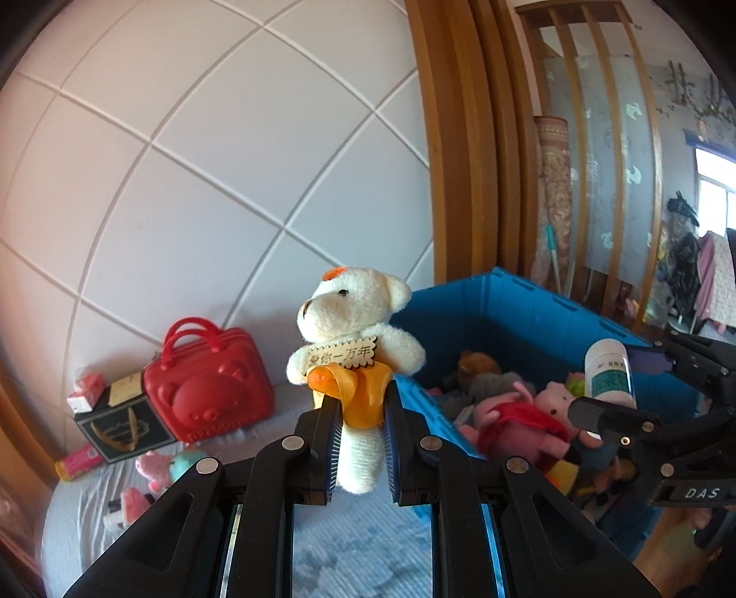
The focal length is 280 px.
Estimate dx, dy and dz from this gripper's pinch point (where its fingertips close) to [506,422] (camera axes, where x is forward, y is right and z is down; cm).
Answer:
(13.8, 15.7, 8.4)

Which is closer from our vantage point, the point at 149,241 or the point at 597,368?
the point at 597,368

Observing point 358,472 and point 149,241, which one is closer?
point 358,472

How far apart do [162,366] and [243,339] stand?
0.207m

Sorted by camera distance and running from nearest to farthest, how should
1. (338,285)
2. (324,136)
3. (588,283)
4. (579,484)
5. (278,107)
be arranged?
(338,285), (579,484), (278,107), (324,136), (588,283)

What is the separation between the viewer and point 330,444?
0.269ft

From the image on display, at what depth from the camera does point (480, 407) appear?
395 millimetres

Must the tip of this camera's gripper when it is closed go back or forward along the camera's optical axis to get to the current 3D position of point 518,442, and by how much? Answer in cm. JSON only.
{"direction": "forward", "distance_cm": 13.3}

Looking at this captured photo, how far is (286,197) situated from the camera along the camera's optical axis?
0.653 meters

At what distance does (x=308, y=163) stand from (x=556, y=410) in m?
0.735

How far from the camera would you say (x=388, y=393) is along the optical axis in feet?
0.360

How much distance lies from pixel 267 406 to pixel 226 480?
2.130 ft

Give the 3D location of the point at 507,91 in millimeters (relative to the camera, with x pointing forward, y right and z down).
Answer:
(647, 489, -761)

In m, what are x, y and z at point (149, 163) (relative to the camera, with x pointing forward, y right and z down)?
(0.450, -0.501, -0.355)

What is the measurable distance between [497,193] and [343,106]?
1.756ft

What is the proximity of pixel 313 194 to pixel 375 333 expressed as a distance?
0.656 meters

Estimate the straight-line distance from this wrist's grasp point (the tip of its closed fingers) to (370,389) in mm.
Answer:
25

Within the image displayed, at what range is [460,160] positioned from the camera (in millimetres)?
716

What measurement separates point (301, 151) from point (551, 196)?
104.8 cm

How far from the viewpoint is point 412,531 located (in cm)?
39.5

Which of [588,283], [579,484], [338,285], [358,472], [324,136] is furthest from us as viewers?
[588,283]

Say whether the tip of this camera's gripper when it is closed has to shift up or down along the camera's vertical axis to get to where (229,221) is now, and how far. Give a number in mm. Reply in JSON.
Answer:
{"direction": "up", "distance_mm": 260}

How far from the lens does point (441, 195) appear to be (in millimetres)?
743

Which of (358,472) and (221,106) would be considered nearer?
(358,472)

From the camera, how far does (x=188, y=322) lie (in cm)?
57.9

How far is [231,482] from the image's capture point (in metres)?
0.065

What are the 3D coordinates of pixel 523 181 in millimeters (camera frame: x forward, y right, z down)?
(841, 589, -489)
